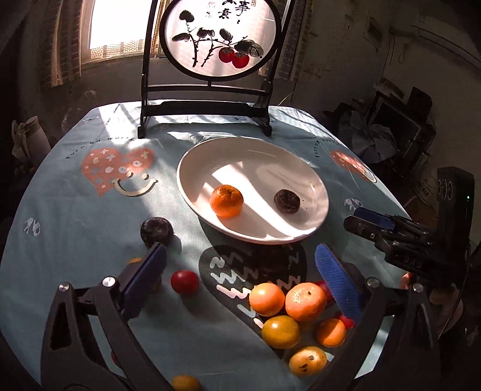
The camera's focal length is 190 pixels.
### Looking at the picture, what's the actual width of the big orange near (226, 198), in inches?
Roughly 1.7 inches.

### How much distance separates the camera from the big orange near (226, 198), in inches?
About 9.3 inches.

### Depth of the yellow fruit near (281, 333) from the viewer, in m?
Close to 0.136 metres.

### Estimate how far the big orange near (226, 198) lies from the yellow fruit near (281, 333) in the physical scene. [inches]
Around 6.8 inches.

